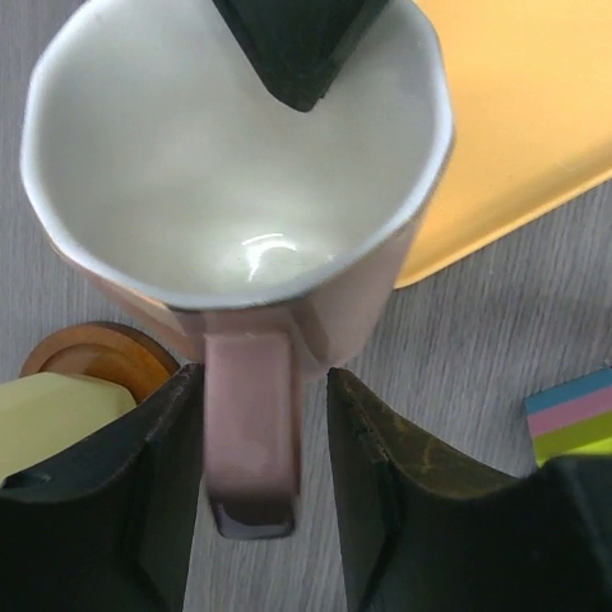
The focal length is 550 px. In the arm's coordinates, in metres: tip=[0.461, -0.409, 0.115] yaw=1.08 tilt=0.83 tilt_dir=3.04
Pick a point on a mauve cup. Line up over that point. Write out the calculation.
Mauve cup: at (227, 204)
Where the gripper would land: (348, 329)
Gap right in the image ≈ -0.008 m
Gap up in the image ≈ 0.046 m
Image right, in the arm's axes = (cos(yaw), sin(yaw)) = (cos(1.08), sin(1.08)) = (0.471, 0.882)
Image up, in the arm's axes = (-sin(yaw), cos(yaw)) = (-0.882, 0.471)
Move = gap right · image right + gap up · image up = -0.008 · (0.471, 0.882) + 0.046 · (-0.882, 0.471) = (-0.044, 0.015) m
New position = tip + move = (0.461, -0.409) + (-0.044, 0.015) = (0.417, -0.394) m
Length of the move = √((-0.044)² + 0.015²) = 0.046 m
Lined up already (within 0.02 m)? 0.046 ≥ 0.02, so no
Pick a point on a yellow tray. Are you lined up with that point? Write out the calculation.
Yellow tray: at (590, 79)
Where the gripper would land: (348, 329)
Gap right in the image ≈ 0.083 m
Gap up in the image ≈ 0.091 m
Image right, in the arm's axes = (cos(yaw), sin(yaw)) = (cos(1.08), sin(1.08)) = (0.471, 0.882)
Image up, in the arm's axes = (-sin(yaw), cos(yaw)) = (-0.882, 0.471)
Move = gap right · image right + gap up · image up = 0.083 · (0.471, 0.882) + 0.091 · (-0.882, 0.471) = (-0.041, 0.116) m
New position = tip + move = (0.461, -0.409) + (-0.041, 0.116) = (0.420, -0.293) m
Length of the move = √((-0.041)² + 0.116²) = 0.123 m
Lined up (within 0.02 m)? 0.123 ≥ 0.02, so no
